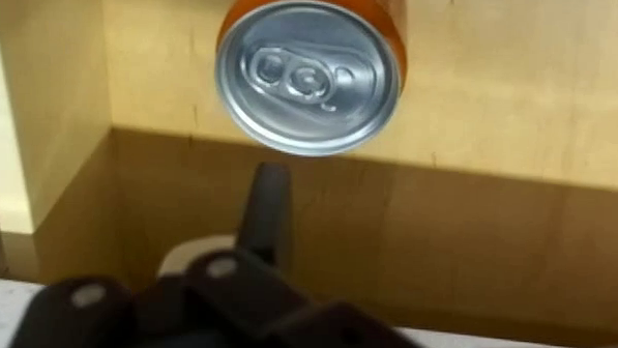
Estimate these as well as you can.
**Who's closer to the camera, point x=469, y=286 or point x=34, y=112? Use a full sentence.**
In this photo, of point x=469, y=286 and point x=34, y=112, the one closer to the camera is point x=34, y=112.

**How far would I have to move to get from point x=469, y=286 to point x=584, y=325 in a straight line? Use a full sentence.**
The direct distance between point x=469, y=286 and point x=584, y=325 works out to 6.9 cm.

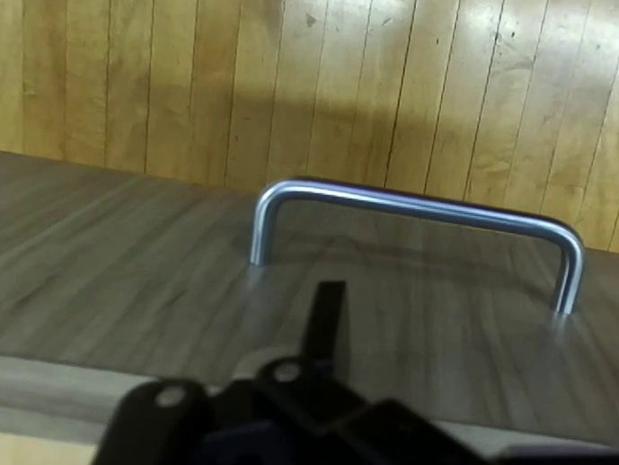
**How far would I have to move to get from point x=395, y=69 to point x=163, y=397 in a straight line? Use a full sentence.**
The direct distance between point x=395, y=69 and point x=163, y=397 works out to 87.7 cm.

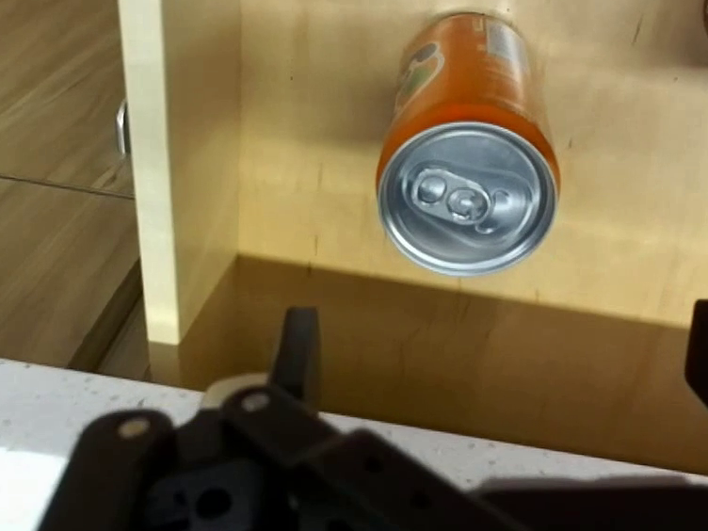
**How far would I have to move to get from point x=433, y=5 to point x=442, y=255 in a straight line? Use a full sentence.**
The direct distance between point x=433, y=5 and point x=442, y=255 works out to 12.0 cm.

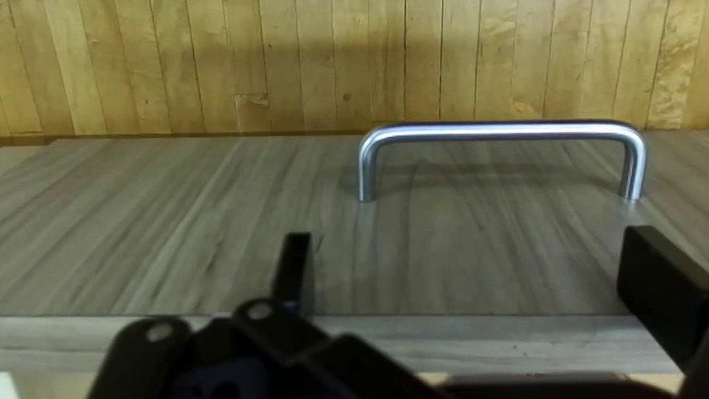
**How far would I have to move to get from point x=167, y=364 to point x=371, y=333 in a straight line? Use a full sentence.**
The direct distance between point x=167, y=364 and point x=371, y=333 works out to 8.4 cm.

